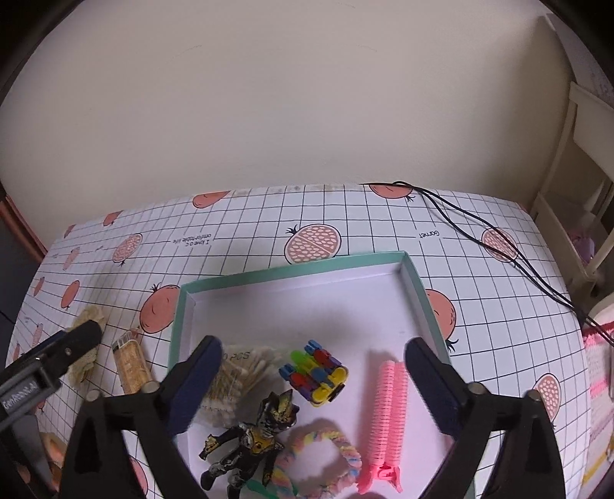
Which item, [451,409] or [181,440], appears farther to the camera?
[181,440]

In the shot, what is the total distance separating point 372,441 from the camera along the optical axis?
13.4cm

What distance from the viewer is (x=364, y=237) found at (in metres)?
0.276

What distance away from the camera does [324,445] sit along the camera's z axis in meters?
0.150

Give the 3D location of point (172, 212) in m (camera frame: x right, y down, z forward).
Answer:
(-0.244, -0.102, 0.355)

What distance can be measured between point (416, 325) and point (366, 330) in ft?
0.160

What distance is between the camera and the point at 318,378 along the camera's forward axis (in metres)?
0.150

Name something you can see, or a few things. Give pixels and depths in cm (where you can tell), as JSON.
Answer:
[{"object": "pastel twisted hair tie", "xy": [326, 457]}, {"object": "multicoloured block toy", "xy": [317, 370], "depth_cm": 15.3}, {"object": "teal-rimmed box", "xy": [416, 286], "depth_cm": 20.2}, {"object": "pink hair clip", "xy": [386, 407], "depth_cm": 14.5}]

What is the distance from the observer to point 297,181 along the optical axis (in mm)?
397

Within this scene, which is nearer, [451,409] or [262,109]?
[451,409]

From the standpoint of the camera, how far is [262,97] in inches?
11.11

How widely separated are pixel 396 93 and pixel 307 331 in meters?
0.345

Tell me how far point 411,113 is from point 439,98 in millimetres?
55

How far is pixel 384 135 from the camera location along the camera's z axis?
0.317m

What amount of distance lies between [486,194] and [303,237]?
15.00 inches

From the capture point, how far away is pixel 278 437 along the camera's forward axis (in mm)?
155

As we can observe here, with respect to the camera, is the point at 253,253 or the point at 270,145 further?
the point at 270,145

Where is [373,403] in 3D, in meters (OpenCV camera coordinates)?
(0.051, 0.108, 0.166)
